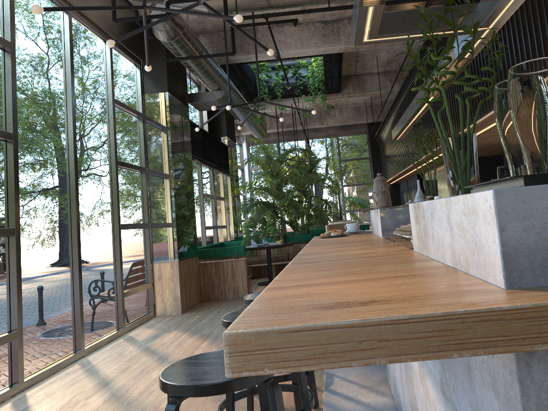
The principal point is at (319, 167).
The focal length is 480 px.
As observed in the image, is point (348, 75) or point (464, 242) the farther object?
point (348, 75)

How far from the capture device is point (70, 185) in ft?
16.5

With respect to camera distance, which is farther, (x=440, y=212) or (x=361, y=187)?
(x=361, y=187)

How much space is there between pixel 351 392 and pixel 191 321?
395 centimetres

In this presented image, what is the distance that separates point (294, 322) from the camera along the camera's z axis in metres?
0.62

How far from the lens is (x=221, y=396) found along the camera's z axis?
3.35 meters

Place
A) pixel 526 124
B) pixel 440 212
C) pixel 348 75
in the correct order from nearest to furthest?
pixel 526 124, pixel 440 212, pixel 348 75

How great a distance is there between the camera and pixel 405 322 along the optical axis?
0.60m

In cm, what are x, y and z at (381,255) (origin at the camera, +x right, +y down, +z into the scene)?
(19, 27, 148)

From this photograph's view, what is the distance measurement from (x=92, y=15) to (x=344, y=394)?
5.15 metres

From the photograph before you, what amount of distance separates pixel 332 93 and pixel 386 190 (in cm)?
849

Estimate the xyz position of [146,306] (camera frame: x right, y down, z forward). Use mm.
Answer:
(-2431, 1962, 6685)

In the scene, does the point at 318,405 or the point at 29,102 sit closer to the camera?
the point at 318,405

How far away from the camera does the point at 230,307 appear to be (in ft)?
22.8

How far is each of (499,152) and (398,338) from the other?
8303 millimetres

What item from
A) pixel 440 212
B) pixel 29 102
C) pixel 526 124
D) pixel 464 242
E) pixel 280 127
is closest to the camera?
pixel 526 124

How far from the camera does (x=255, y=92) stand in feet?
34.3

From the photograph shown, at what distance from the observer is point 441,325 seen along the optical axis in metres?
0.59

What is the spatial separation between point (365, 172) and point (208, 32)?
833cm

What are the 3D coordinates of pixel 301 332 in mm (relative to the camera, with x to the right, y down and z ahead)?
(-22, 207, 598)

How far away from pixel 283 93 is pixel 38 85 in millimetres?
6561

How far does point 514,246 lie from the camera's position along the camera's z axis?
0.72 metres

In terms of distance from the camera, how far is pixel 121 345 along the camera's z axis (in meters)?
5.21
